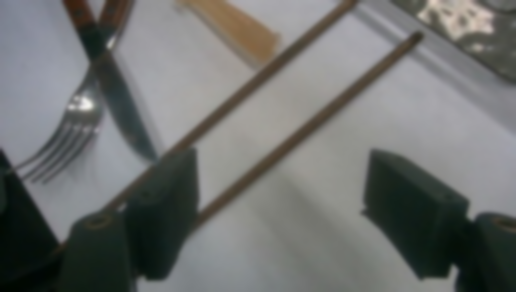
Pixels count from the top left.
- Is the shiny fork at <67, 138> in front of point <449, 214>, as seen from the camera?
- no
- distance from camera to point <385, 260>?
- Depth: 13.0 centimeters.
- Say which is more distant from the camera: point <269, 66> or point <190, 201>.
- Looks like point <269, 66>.
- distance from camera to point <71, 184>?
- Roughly 14.4 centimeters from the viewpoint.
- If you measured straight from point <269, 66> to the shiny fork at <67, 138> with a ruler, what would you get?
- Roughly 12.6 centimeters.
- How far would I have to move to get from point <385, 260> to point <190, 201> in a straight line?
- Close to 10.2 centimeters.
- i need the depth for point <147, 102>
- Roughly 15.9 centimeters from the viewpoint.
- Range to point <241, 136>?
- That's 15.1 centimeters.
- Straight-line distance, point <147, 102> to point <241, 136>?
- approx 6.1 centimeters
